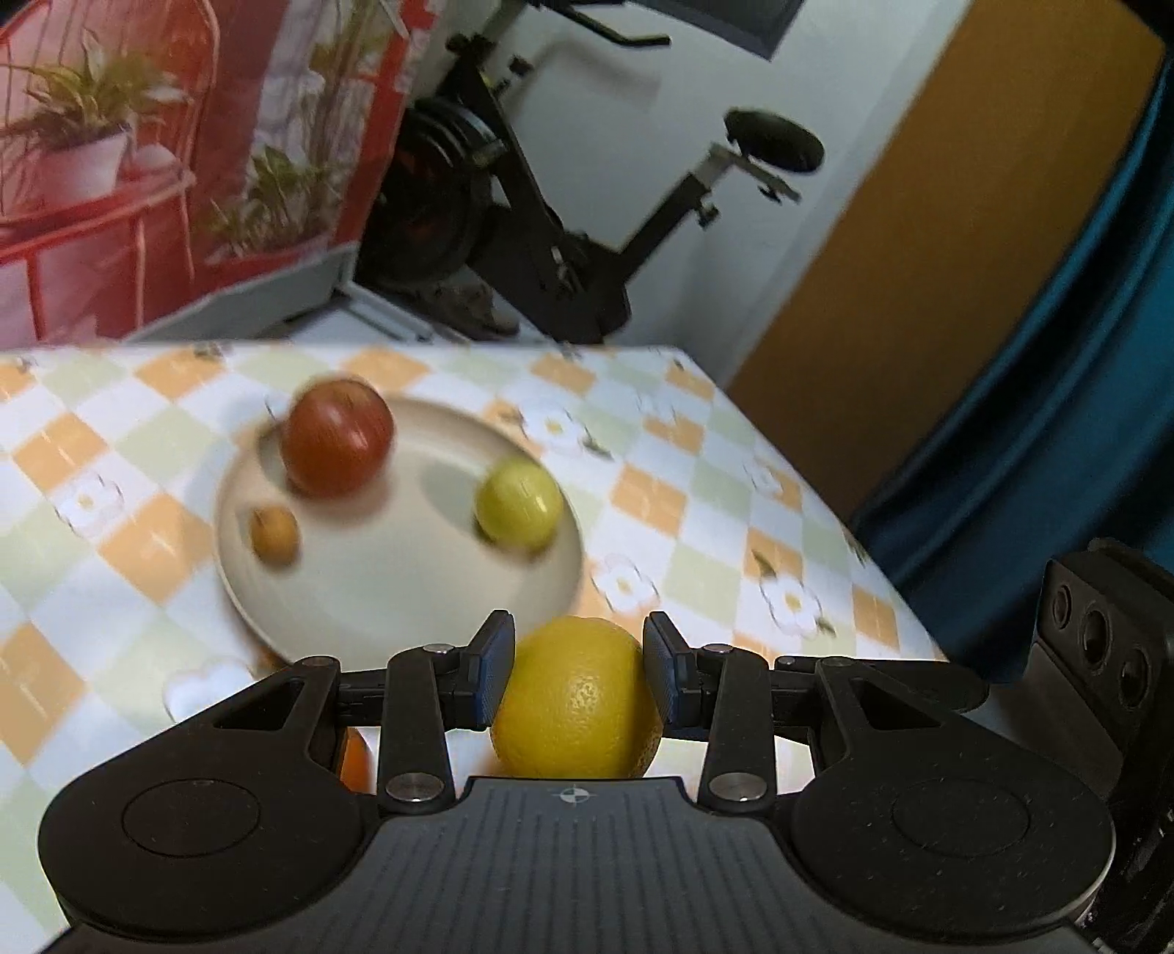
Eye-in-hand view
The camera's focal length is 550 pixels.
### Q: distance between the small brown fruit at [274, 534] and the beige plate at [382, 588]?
2.4 in

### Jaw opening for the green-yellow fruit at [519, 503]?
2.0 in

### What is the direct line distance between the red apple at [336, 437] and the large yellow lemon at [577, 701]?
7.1 in

